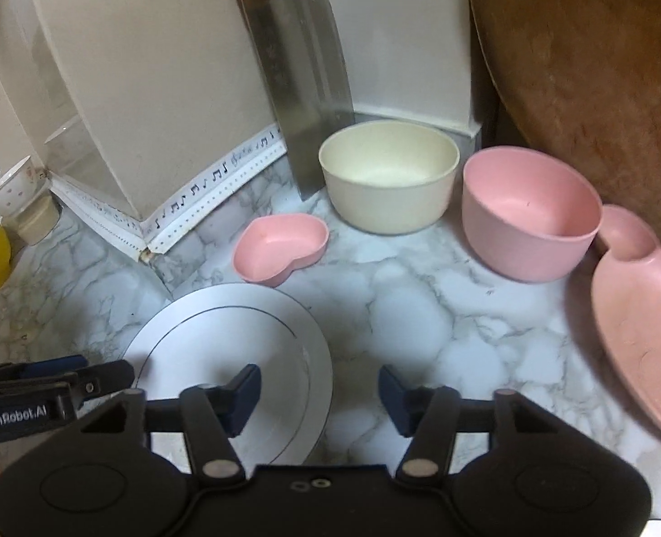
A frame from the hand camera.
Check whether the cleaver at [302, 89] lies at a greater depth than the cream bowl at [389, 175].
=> no
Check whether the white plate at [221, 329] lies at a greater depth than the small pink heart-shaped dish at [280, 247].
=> no
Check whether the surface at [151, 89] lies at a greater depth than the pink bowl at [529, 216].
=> no
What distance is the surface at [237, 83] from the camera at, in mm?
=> 236
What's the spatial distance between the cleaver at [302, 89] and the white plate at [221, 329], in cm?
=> 21.2
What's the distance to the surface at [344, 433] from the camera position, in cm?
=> 17.5
